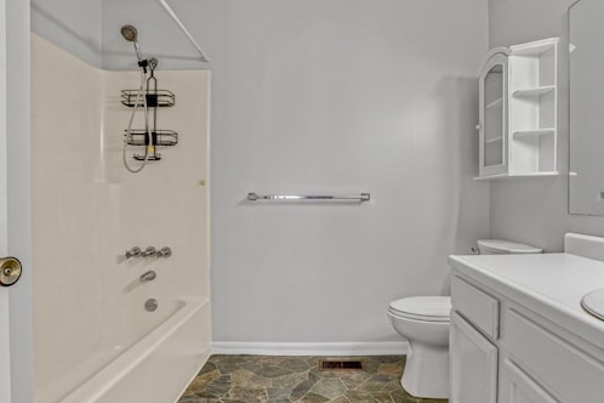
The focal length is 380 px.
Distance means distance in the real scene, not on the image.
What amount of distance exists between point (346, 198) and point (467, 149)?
835 mm

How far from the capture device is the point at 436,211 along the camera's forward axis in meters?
2.39

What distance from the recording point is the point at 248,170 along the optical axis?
2.46 meters

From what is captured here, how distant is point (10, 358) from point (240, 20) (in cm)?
231

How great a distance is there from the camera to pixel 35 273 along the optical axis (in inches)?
72.6

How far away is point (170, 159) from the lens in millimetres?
2447

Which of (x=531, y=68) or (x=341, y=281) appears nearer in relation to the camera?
(x=531, y=68)

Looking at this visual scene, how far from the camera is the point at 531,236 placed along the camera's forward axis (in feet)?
6.27

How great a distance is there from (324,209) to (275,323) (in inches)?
31.7

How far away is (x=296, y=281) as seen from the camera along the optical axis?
246cm

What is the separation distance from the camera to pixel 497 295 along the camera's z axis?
1.14m

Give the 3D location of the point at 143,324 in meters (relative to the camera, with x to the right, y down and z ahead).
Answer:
(-0.97, 0.76, 2.39)

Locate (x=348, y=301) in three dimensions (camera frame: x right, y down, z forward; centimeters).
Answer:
(31, 65, 244)

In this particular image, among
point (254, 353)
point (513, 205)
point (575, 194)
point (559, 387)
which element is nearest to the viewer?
point (559, 387)

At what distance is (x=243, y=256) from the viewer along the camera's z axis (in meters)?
2.48

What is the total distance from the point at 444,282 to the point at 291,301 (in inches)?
39.2

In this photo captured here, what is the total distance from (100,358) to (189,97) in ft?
5.25

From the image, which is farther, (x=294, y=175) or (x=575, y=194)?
(x=294, y=175)

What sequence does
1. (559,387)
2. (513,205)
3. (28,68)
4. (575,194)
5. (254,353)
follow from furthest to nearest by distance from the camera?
(254,353), (513,205), (575,194), (559,387), (28,68)

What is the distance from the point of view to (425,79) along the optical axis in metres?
2.38

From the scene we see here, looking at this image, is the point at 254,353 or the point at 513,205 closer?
the point at 513,205

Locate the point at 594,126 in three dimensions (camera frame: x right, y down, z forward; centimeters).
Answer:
(119, -30, 147)

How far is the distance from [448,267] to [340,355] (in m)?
0.89
